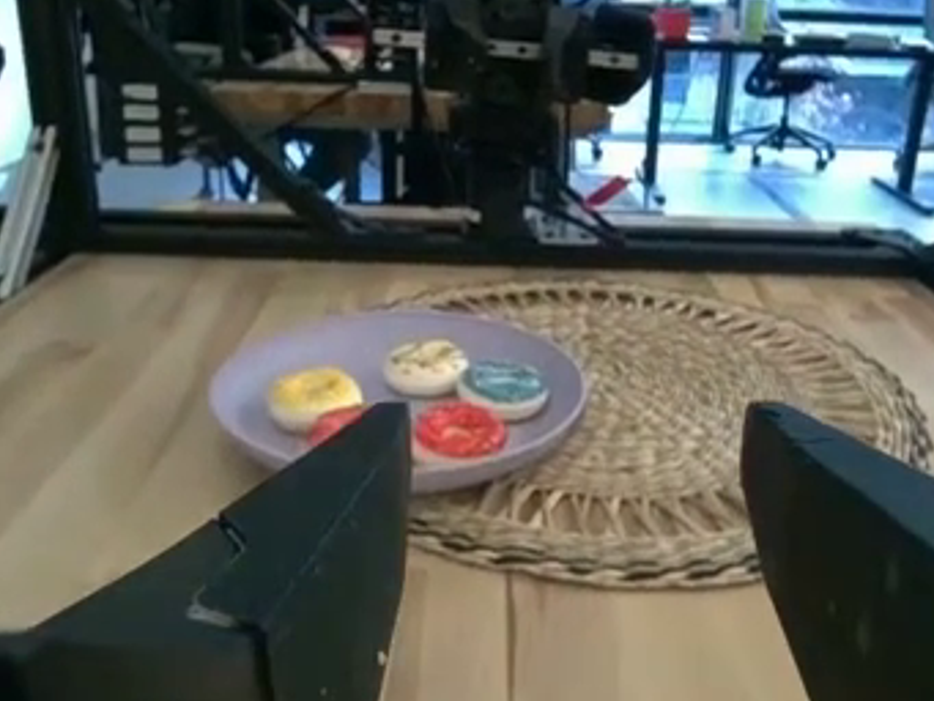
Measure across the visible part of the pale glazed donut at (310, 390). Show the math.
Real span ≈ 4.5 cm
Edges: (272, 417), (346, 376)
Span in pixels = √((346 − 272)² + (417 − 376)²) = 85 px
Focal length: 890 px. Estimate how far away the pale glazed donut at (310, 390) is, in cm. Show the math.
Depth = focal length × real span ÷ span in pixels = 890 × 4.5 ÷ 85 = 47.1 cm
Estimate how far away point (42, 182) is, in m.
0.701
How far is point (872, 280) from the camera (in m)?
0.759
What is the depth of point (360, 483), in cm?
8.1
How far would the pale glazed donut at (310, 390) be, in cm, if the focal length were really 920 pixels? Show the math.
Depth = focal length × real span ÷ span in pixels = 920 × 4.5 ÷ 85 = 48.7 cm
